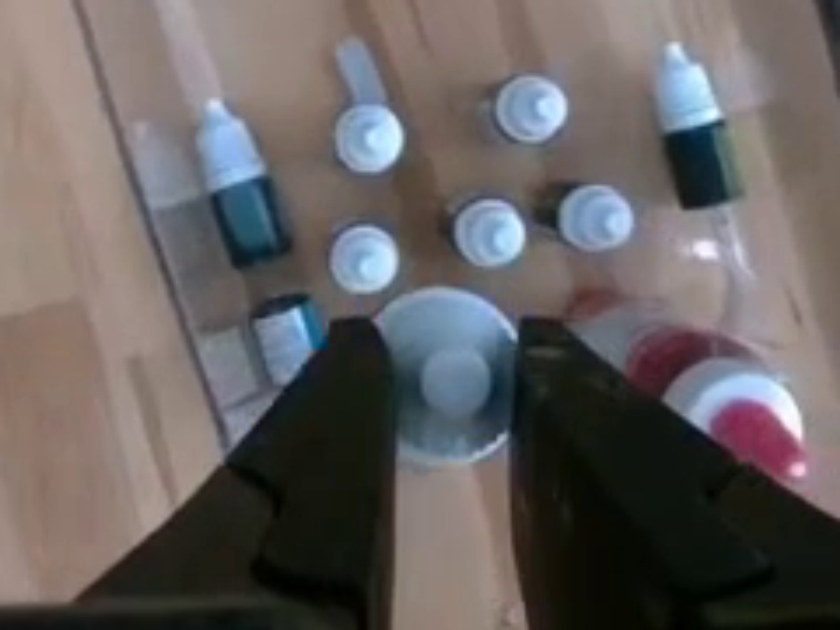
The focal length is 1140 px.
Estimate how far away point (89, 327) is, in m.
0.332
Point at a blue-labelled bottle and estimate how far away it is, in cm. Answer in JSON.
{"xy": [239, 187], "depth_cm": 31.6}
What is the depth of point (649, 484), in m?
0.071
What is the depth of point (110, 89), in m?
0.332
